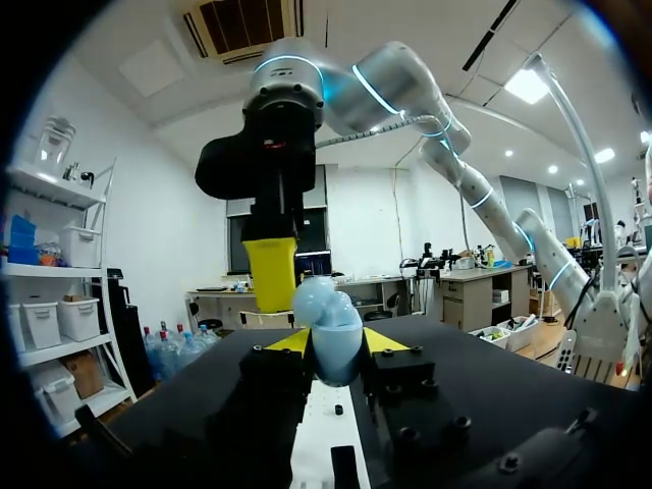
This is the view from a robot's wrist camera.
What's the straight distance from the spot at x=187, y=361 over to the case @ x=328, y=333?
1.71 m
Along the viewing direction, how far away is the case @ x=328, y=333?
0.08 m
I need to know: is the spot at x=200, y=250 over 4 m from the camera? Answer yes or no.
no
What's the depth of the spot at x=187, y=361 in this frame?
1.14 m
